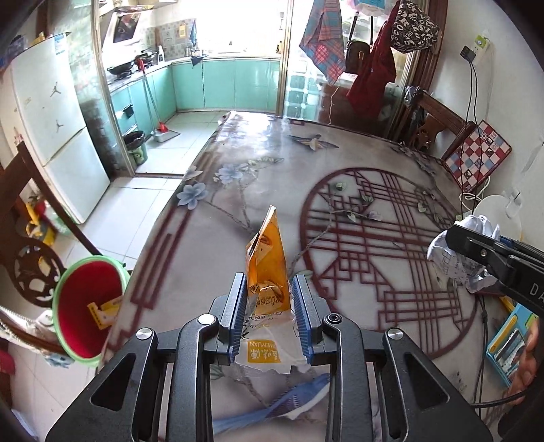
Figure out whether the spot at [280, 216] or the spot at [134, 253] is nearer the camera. The spot at [280, 216], I think.
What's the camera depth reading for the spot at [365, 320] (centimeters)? Close to 23.9 cm.
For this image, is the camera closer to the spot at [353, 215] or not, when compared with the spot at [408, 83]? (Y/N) Y.
